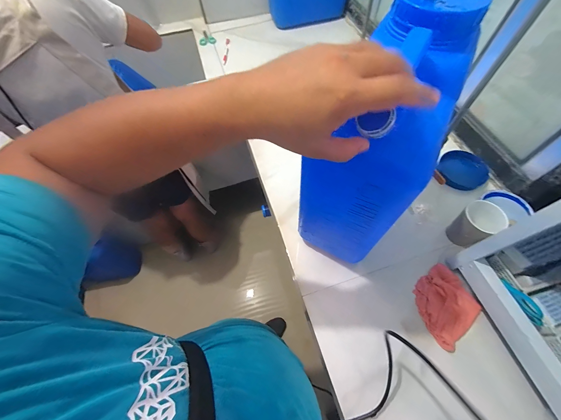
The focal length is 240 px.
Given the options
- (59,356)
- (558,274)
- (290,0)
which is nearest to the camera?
(59,356)

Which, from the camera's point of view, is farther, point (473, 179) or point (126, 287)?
point (126, 287)

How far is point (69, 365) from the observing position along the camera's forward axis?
0.583 ft

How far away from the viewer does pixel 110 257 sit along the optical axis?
1.300 metres

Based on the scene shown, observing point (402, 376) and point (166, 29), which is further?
point (166, 29)

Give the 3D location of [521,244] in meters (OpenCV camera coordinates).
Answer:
(0.453, 0.065, 0.453)

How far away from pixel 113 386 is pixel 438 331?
557mm

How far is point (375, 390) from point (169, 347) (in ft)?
1.375

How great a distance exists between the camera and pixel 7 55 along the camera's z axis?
494mm

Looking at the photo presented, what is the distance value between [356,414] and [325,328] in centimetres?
14.9

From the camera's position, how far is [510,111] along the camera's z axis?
590mm

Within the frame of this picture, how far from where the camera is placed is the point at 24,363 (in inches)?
6.18

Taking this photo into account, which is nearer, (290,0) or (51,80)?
(51,80)

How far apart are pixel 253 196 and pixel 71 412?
124.7 centimetres

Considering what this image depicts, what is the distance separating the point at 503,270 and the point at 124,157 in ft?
2.179

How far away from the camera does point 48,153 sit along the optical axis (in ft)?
0.718

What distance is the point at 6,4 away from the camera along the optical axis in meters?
0.461

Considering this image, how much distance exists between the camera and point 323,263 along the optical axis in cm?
59.5

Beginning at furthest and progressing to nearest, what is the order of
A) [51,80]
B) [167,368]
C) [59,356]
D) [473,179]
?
[473,179] > [51,80] > [167,368] > [59,356]

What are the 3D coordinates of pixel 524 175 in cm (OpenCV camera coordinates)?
(60.4, -8.5, 59.7)

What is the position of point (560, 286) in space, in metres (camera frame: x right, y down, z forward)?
(0.538, 0.148, 0.464)

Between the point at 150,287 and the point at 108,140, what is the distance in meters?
1.400

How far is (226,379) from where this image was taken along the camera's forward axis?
0.975 feet
